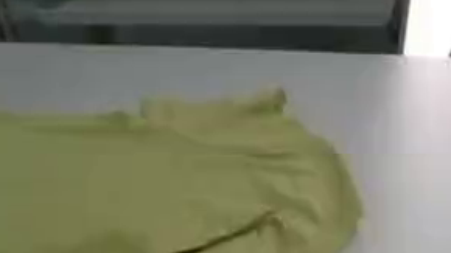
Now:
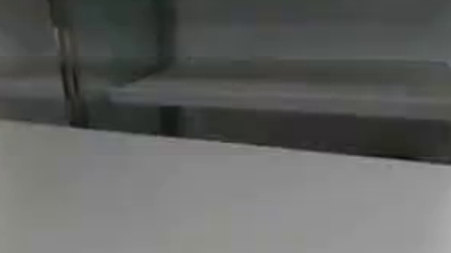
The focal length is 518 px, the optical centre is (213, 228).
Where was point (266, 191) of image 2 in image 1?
[213, 85]
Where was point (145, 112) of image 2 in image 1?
[75, 36]
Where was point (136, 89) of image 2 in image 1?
[64, 9]
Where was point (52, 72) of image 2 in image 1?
out of view
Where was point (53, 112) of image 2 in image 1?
out of view
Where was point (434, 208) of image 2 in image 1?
[365, 89]
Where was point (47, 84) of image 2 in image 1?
out of view
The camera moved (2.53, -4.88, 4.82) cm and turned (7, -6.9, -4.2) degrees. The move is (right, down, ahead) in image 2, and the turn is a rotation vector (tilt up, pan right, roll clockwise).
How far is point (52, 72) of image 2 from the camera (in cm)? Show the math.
Match in image 1: out of view, so can't triangulate
Depth by eye ≈ 169.2 cm
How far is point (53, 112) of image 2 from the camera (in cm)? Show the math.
Match in image 1: out of view, so can't triangulate
Depth by eye ≈ 198.2 cm
